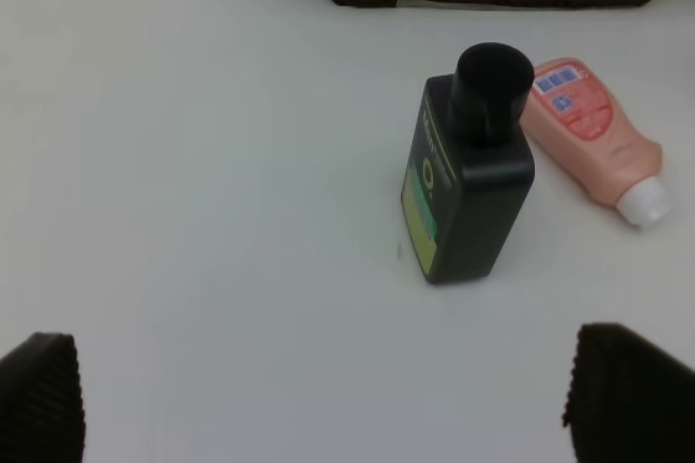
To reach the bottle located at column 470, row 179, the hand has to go right.
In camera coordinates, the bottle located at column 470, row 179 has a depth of 32.9 cm.
